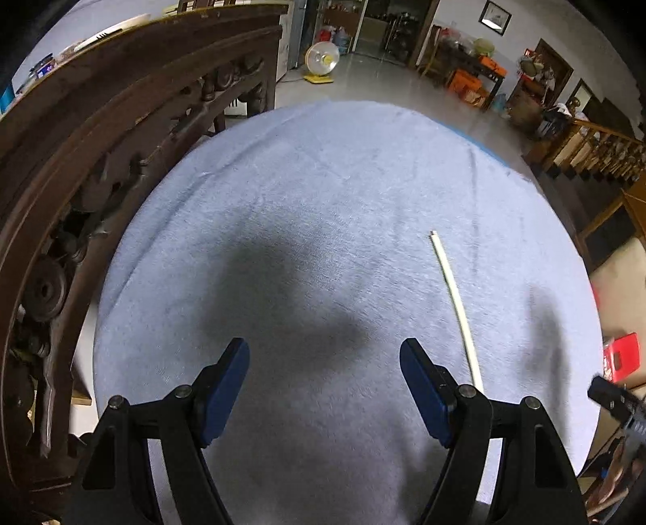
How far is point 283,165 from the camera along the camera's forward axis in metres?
0.252

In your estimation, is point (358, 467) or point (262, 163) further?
point (262, 163)

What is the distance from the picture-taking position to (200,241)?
0.646 ft

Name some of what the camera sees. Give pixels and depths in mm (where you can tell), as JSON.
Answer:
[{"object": "fan", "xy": [321, 61]}, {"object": "carved dark wooden cabinet", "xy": [100, 170]}, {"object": "pale cream chopstick", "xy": [456, 300], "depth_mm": 210}, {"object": "light blue cloth", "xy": [324, 202], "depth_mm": 235}]

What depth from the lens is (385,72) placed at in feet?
7.392

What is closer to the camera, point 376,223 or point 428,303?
point 428,303

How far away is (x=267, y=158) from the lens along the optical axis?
0.255 m

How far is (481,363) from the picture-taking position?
0.186 m

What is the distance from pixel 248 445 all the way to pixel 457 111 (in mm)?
3232

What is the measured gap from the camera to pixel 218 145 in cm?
25.8

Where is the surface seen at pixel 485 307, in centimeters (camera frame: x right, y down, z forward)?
(16.8, 3.1, 21.4)

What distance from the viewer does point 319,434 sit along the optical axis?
146 mm

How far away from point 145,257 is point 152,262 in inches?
0.43

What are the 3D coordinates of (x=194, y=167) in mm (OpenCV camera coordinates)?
(-146, -125, 236)

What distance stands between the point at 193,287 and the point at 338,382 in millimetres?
132

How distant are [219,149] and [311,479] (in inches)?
13.46

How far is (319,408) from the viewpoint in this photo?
6.10 inches

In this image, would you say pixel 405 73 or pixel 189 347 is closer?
pixel 189 347
